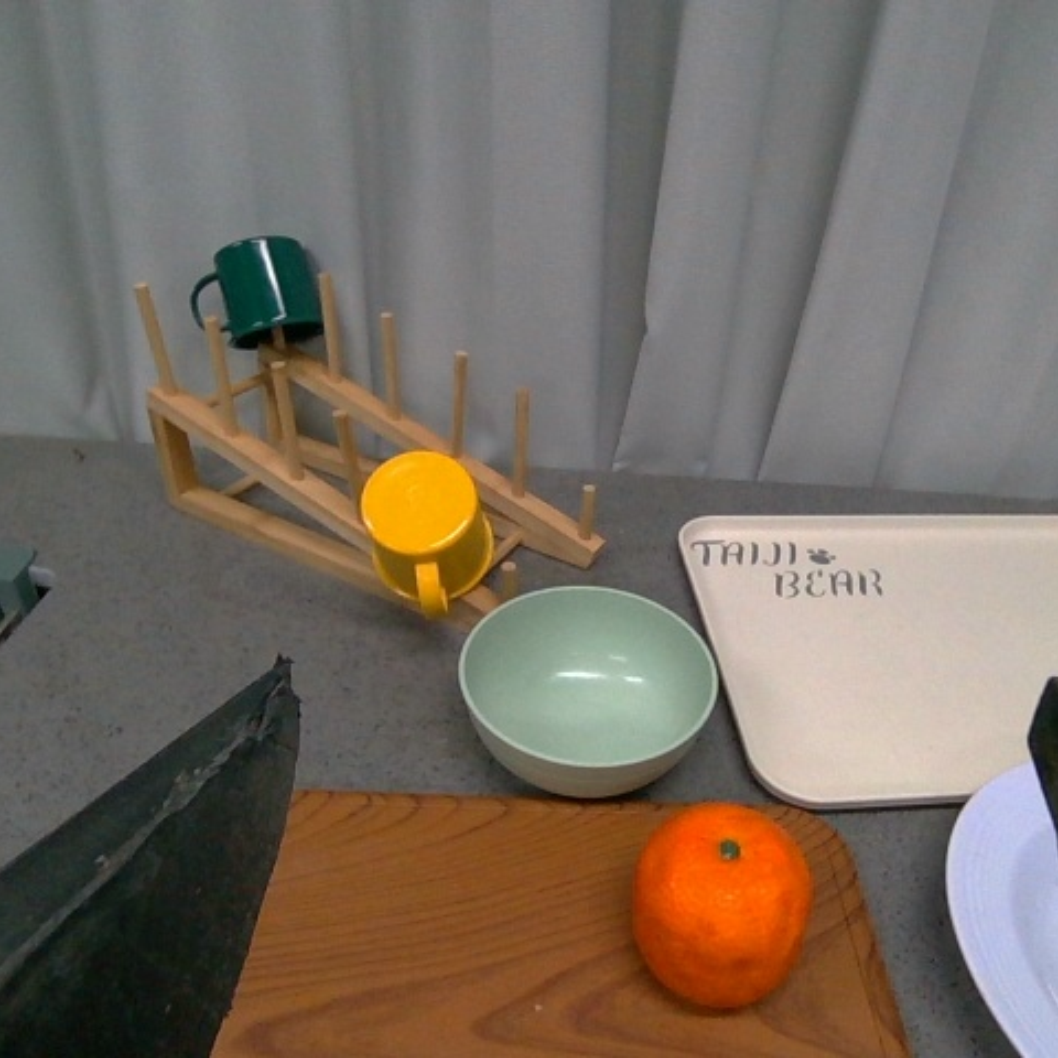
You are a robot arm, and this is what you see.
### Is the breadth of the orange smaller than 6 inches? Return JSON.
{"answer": true}

